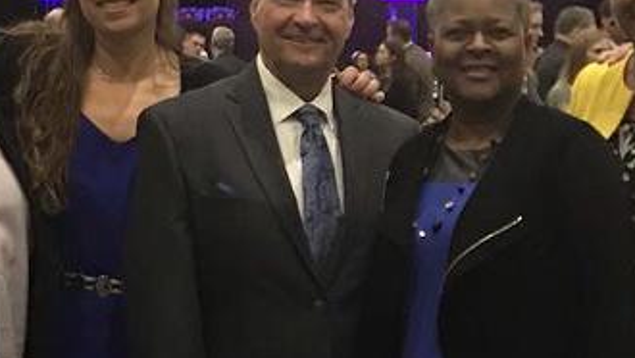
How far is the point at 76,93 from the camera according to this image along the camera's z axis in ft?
8.26

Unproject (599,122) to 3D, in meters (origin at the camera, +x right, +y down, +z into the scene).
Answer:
(0.49, -0.10, 2.35)

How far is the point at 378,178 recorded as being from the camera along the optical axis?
228cm

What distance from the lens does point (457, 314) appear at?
208 centimetres

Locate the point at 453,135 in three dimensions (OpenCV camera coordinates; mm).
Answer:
(222, -71, 2234)

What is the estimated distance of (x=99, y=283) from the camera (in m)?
2.45

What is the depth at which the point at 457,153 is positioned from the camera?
2.21 meters

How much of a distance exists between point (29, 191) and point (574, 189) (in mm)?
933

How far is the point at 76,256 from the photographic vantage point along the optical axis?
2.46 m

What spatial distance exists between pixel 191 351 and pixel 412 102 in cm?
398

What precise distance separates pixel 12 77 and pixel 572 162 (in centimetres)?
111

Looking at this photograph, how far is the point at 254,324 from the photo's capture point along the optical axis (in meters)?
2.17

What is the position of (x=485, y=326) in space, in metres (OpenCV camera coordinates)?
(0.26, 0.22, 2.07)

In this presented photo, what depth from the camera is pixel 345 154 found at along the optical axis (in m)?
2.29

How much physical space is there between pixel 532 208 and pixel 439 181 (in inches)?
7.0

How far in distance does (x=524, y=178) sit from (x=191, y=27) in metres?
9.22

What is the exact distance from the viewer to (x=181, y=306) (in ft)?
7.04

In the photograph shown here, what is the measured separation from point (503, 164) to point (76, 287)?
832 millimetres
